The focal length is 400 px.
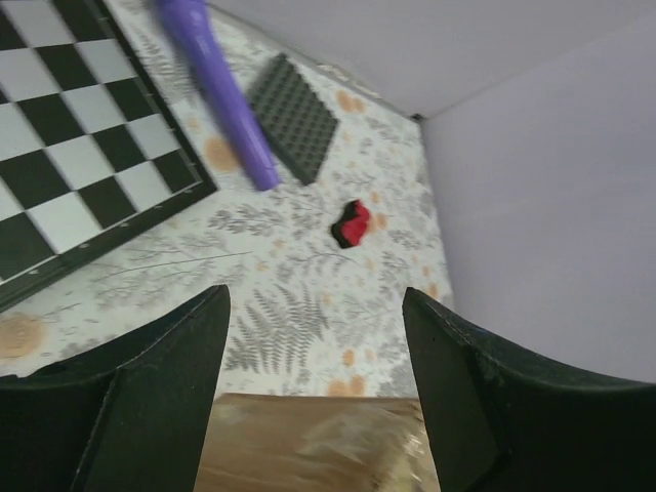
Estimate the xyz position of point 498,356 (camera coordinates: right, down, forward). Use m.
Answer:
(0.038, 0.022, 0.084)

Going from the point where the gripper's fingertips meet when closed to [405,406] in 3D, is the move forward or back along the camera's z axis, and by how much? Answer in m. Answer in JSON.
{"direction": "forward", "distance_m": 0.072}

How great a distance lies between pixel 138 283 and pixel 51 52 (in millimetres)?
193

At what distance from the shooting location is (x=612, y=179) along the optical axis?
651 millimetres

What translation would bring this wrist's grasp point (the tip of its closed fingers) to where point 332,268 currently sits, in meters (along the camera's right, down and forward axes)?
(0.018, 0.006, 0.382)

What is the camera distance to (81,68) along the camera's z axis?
32.4 cm

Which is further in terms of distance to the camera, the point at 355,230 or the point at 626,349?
the point at 626,349

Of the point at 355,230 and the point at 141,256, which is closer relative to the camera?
the point at 141,256

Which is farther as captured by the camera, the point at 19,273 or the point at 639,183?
the point at 639,183

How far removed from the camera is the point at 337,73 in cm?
66.2

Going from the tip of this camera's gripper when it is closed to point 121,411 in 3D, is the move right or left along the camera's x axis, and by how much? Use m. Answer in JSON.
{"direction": "left", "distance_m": 0.034}

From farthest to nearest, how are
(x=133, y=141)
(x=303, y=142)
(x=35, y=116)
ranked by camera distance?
(x=303, y=142), (x=133, y=141), (x=35, y=116)

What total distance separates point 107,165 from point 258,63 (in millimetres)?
278

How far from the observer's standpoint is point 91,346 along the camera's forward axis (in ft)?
0.992

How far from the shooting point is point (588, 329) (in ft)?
2.171

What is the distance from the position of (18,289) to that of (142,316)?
0.095m

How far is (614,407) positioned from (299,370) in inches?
16.69

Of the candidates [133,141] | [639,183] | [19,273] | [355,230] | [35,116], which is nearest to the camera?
[19,273]

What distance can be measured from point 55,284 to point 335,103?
1.553 feet

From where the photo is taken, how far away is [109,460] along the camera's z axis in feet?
0.223

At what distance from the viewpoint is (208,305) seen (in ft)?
0.405

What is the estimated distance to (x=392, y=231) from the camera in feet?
2.179

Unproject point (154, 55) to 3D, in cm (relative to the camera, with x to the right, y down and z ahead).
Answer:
(-16.8, -19.6, 40.3)

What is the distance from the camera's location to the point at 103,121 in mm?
327

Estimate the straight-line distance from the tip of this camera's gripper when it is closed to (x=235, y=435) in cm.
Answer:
17.6

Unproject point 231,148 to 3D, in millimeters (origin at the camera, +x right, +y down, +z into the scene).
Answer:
(-99, -113, 448)

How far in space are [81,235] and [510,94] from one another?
0.773 m
